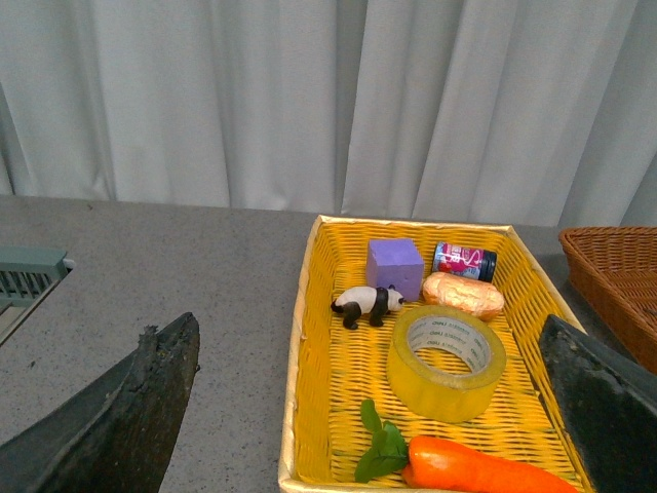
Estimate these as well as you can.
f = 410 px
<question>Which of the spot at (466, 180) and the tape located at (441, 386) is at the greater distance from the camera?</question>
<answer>The spot at (466, 180)</answer>
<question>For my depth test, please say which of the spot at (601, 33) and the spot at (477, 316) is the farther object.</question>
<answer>The spot at (601, 33)</answer>
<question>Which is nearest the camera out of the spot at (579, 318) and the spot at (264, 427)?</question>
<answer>The spot at (264, 427)</answer>
